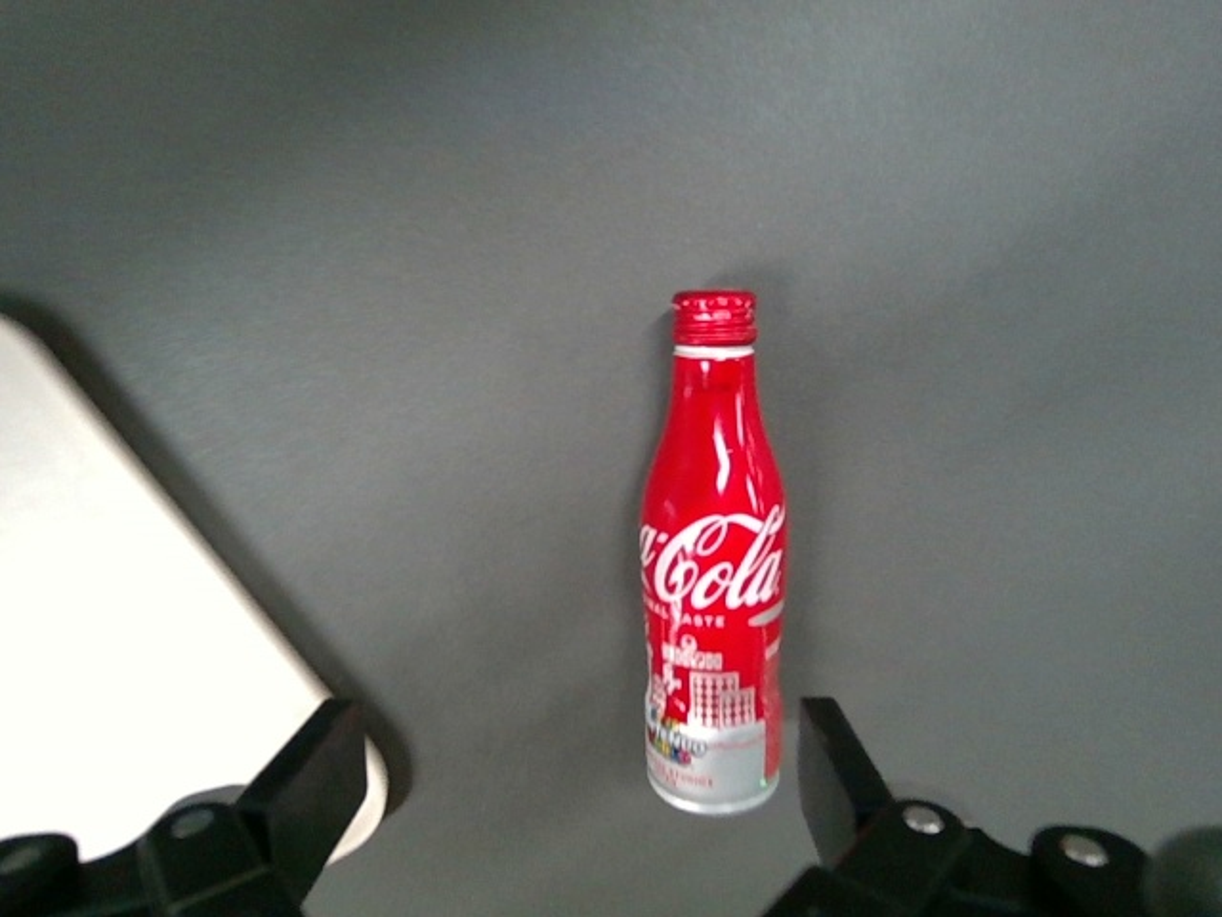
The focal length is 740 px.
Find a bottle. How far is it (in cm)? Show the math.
Pixel: (715, 530)
Edge pixels: (713, 291), (713, 812)
Size in pixels = 812 − 291 = 521 px
Physical size ≈ 18.1 cm
Distance = focal length × physical size ÷ size in pixels = 740 × 18.1 ÷ 521 = 25.7 cm
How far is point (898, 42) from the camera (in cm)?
24.9
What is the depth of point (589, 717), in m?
0.307
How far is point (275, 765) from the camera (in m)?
0.114
